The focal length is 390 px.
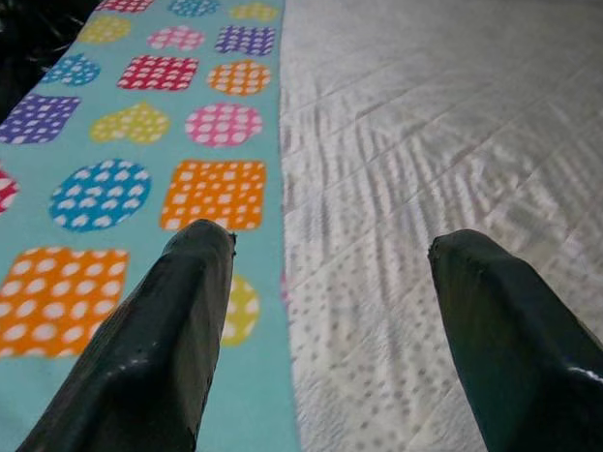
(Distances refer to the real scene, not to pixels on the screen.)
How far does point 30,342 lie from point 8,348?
19mm

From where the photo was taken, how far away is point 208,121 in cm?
66.4

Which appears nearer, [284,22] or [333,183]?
[333,183]

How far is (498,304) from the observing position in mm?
70

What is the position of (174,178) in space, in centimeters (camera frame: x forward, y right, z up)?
(56.6, -18.1, 6.7)

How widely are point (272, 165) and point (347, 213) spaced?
14.1cm

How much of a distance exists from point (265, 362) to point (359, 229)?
0.215 m

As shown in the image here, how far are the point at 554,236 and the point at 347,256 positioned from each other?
287mm

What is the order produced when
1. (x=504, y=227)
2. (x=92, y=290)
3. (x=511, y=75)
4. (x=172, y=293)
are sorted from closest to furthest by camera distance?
(x=172, y=293)
(x=92, y=290)
(x=504, y=227)
(x=511, y=75)

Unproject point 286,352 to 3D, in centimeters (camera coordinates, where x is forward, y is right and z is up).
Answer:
(40.4, -1.6, -12.9)

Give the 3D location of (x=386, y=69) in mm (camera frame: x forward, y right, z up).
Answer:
(836, 180, 332)

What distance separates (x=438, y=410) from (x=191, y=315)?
1.250 ft

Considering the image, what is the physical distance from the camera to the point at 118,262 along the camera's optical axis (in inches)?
18.38

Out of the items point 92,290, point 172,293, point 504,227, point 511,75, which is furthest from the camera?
point 511,75

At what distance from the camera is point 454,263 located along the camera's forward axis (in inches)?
3.57

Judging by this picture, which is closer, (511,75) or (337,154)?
(337,154)

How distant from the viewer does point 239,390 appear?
0.376 meters

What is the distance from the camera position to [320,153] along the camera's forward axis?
24.77 inches

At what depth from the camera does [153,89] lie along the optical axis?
0.722m

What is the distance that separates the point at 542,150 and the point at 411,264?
0.375 meters

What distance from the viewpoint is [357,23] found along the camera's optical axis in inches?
39.05

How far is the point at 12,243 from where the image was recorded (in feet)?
1.571
